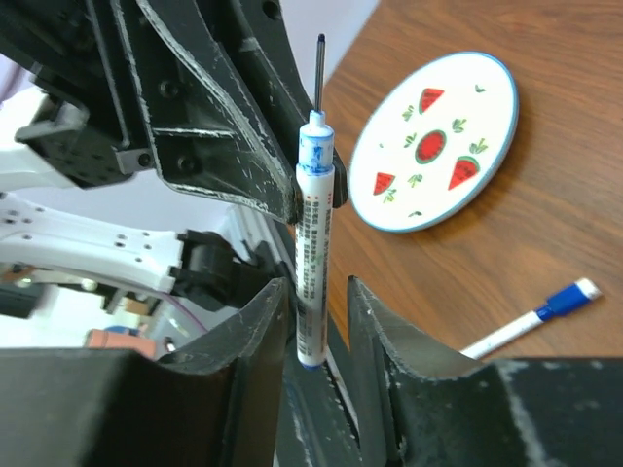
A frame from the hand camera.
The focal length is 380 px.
[request] What's the distance from my viewpoint to the surface at (152, 248) in inches?
[reply] 17.9
[request] From where the camera stands, is the surface at (430, 110) or the surface at (55, 169) closer?
[reply] surface at (55, 169)
[request] Next, the distance between the surface at (430, 110) and the surface at (55, 169). Answer in inches.
[reply] 14.3
[request] How far is the surface at (106, 274) away from the surface at (303, 233) in inches?
[reply] 15.9
[request] Say which is nearer to the lens: the surface at (106, 274) or the surface at (303, 233).
[reply] surface at (303, 233)
[request] Depth to the surface at (401, 182), please. Answer in inches.
[reply] 16.7
[request] Can you tell how far the surface at (298, 208) is from the camera in inches?
[reply] 4.5
